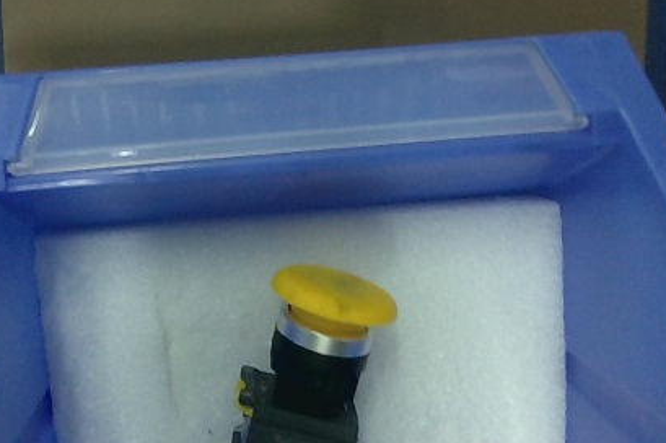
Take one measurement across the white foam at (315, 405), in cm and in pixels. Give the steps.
Actual span ≈ 17.1 cm
Endpoints: (56, 412), (564, 399)
Span in pixels = √((564 - 56)² + (412 - 399)²) = 508 px
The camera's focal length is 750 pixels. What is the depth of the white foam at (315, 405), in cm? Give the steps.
Distance = focal length · actual span / span in pixels = 750 · 17.1 / 508 = 25.2 cm
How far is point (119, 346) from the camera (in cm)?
24.7
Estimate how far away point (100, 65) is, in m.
0.264
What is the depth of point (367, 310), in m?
0.215
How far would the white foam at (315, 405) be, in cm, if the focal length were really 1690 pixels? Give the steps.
Distance = focal length · actual span / span in pixels = 1690 · 17.1 / 508 = 56.9 cm
